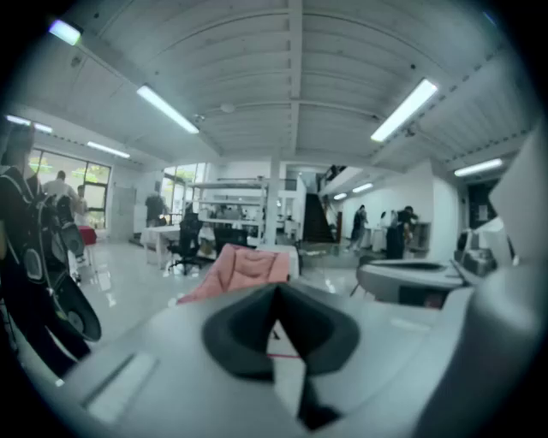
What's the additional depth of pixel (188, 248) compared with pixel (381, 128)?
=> 0.72 meters
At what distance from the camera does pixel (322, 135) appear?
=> 2.21 meters
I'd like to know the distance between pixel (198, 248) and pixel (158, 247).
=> 0.75 meters
